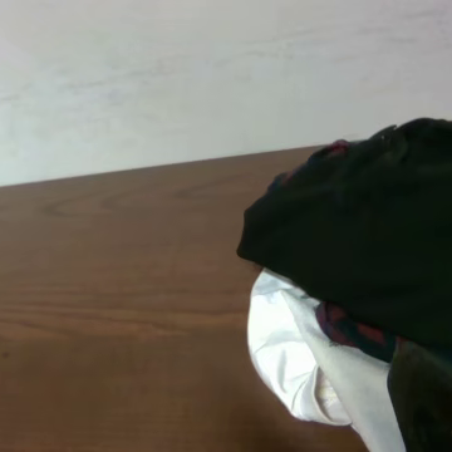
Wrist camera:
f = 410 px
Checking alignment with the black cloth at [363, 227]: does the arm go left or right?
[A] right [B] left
A
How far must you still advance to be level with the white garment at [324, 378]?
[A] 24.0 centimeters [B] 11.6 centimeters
B
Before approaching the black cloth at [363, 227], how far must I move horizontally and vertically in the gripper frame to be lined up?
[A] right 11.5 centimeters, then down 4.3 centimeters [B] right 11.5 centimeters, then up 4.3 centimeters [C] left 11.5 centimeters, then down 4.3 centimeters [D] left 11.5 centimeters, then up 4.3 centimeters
A
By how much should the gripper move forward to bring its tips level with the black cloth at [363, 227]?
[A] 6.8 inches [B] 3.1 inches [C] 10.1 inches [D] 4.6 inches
A
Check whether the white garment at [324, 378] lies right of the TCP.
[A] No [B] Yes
B
